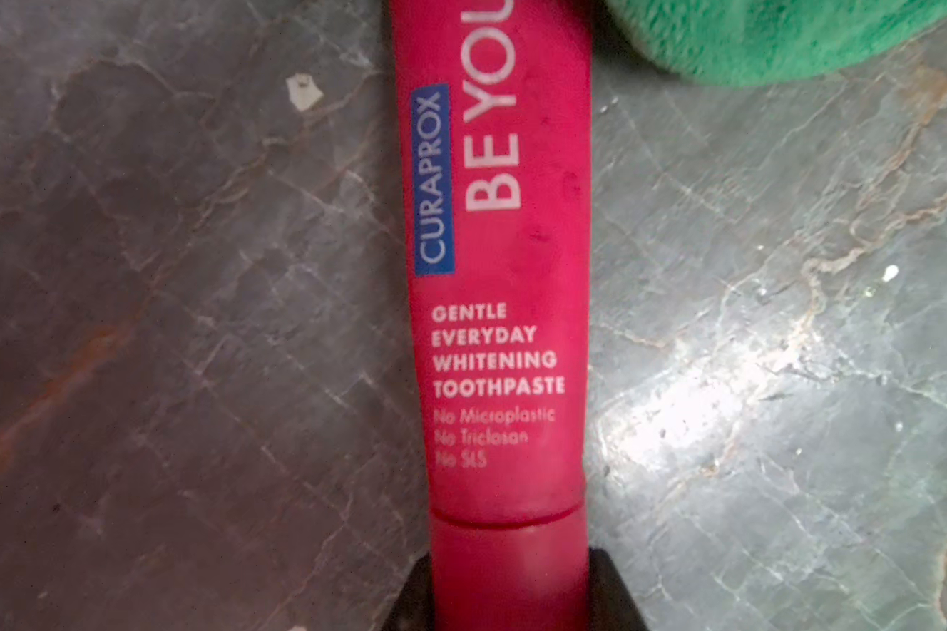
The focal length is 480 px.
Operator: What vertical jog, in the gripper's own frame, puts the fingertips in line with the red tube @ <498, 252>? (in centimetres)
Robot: In the gripper's frame, the vertical correction needed to align with the red tube @ <498, 252> is 5.9 centimetres up.
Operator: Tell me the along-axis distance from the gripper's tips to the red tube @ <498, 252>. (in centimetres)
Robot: Only counting the approach direction, the red tube @ <498, 252> is forward of the fingertip plane by 1.4 centimetres.
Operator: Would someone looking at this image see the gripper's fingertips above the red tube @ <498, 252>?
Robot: No.
